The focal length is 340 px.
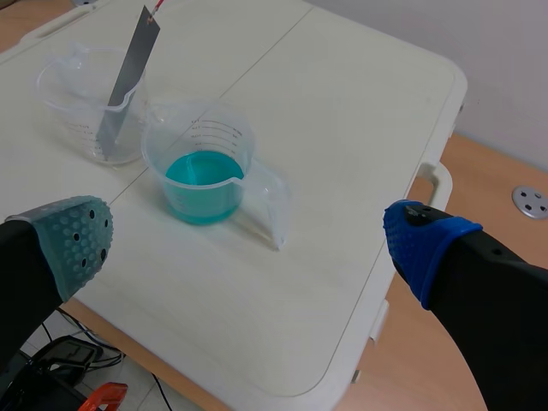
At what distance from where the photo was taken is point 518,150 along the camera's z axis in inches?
26.85

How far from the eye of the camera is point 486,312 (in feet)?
0.24

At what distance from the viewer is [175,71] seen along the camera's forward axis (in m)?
0.45

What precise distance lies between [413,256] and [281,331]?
8.74 inches

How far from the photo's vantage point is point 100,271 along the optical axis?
0.30 m

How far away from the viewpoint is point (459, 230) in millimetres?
83

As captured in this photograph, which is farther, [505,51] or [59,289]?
[505,51]

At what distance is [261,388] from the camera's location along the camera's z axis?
0.27 meters

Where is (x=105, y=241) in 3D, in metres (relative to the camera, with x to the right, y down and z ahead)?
(-0.056, 0.012, 0.108)

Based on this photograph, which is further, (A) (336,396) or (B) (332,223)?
(B) (332,223)

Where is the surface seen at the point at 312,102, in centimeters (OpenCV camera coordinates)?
(4.5, -13.4, 44.5)

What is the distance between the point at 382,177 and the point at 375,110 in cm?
11.1

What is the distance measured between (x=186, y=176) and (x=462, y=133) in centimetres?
63.3

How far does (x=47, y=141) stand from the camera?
0.36 metres

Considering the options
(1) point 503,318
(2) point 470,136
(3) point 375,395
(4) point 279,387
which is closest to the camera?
(1) point 503,318

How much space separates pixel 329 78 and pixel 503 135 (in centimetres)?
43.7

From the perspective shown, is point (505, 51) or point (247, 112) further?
point (505, 51)

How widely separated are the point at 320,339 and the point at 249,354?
0.208ft

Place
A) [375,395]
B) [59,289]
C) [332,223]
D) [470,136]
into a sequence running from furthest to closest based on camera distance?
[470,136] > [375,395] > [332,223] > [59,289]

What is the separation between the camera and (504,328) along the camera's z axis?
0.07 meters

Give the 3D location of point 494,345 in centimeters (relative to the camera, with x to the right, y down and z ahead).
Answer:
(4.7, 3.1, 7.1)

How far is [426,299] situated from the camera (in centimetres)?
9.4

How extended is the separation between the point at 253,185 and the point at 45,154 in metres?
0.24
